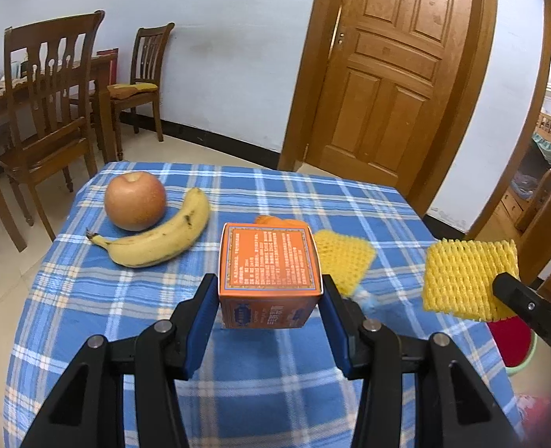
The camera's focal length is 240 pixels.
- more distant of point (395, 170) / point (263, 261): Point (395, 170)
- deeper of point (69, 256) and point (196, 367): Point (69, 256)
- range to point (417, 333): 210 millimeters
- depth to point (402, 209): 406 millimeters
